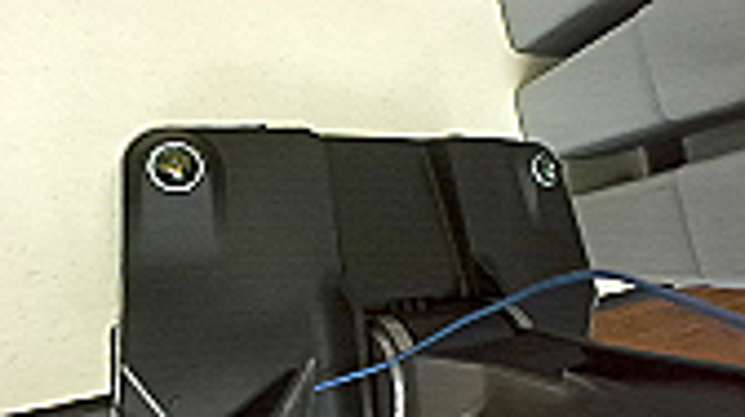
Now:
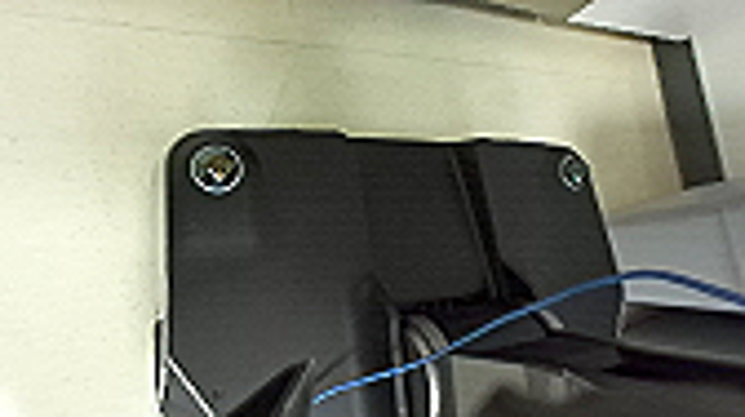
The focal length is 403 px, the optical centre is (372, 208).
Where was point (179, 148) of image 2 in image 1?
[137, 144]
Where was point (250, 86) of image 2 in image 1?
[217, 77]
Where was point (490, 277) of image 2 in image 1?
[460, 274]
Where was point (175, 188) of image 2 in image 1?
[131, 187]
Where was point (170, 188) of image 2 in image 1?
[126, 187]
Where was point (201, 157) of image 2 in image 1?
[160, 154]
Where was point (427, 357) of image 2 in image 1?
[393, 357]
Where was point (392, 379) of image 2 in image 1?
[361, 380]
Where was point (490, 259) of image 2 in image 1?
[461, 256]
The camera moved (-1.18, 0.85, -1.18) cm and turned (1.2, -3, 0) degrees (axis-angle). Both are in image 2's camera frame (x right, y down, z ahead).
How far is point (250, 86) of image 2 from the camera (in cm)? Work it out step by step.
In image 1: (217, 77)
Lens distortion: small
Without the rotation = (217, 77) rotated by (-1.2, 3, 0) degrees = (242, 89)
Parallax in x = 242 - 250 = -8 px, too small to triangulate
Depth by eye ≈ 77.3 cm
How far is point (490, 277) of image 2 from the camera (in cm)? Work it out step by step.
In image 1: (460, 274)
Lens distortion: small
Without the rotation = (460, 274) rotated by (-1.2, 3, 0) degrees = (483, 284)
Parallax in x = 483 - 490 = -7 px, too small to triangulate
Depth by eye ≈ 56.1 cm
